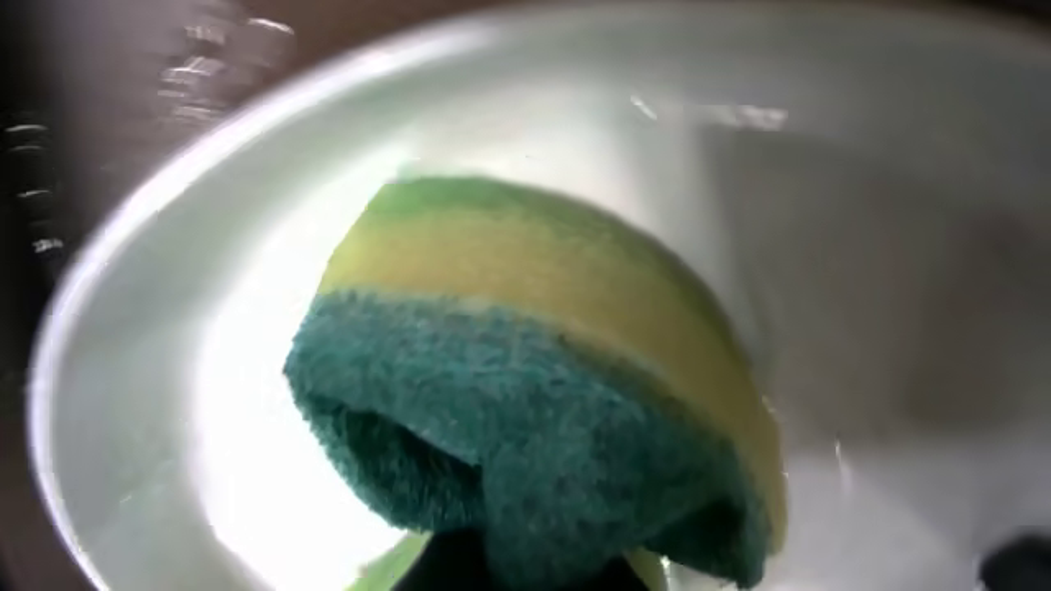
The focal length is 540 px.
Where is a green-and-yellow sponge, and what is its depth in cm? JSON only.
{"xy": [527, 399], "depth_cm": 6.8}
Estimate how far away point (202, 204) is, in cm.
7.4
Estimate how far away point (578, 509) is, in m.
0.07
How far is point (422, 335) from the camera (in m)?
0.07
